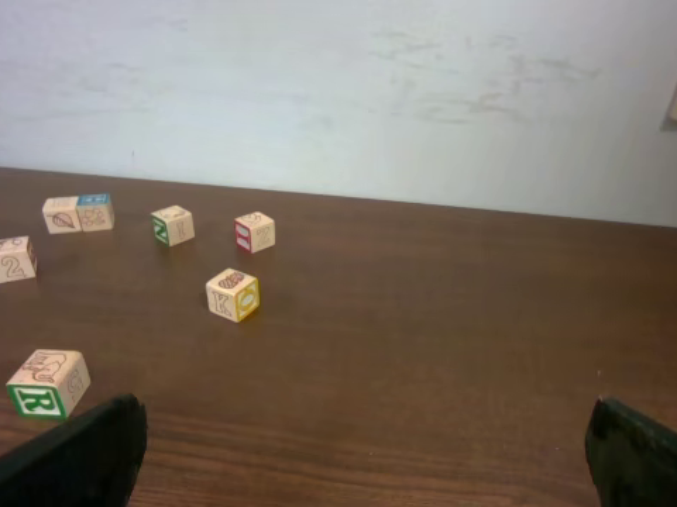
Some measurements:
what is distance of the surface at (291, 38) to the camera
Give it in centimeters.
54.6 centimeters
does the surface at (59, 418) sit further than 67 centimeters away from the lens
Nope
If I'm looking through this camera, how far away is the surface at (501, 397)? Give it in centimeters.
32.6 centimeters
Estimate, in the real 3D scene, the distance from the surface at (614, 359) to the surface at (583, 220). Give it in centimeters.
29.7 centimeters
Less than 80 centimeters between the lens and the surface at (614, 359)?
Yep
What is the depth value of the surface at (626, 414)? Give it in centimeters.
8.0 centimeters
